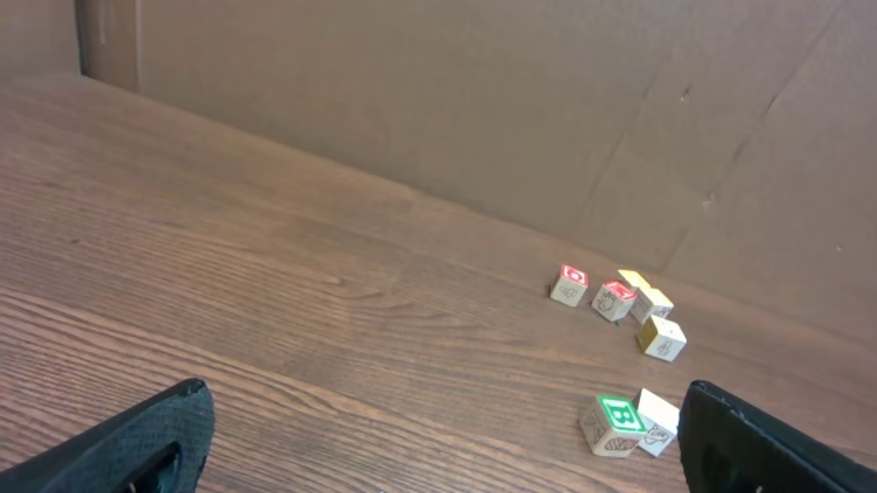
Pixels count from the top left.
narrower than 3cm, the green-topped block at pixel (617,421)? no
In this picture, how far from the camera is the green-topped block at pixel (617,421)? 31.1cm
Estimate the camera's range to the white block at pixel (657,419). 32.5cm
